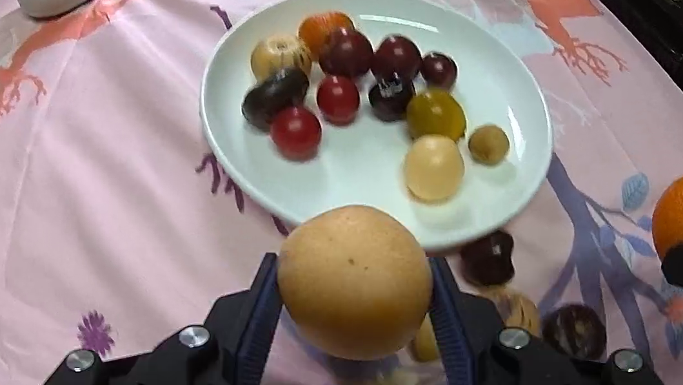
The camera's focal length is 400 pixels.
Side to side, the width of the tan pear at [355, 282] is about 40 mm.
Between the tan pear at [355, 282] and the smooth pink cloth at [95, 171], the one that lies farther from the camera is the smooth pink cloth.
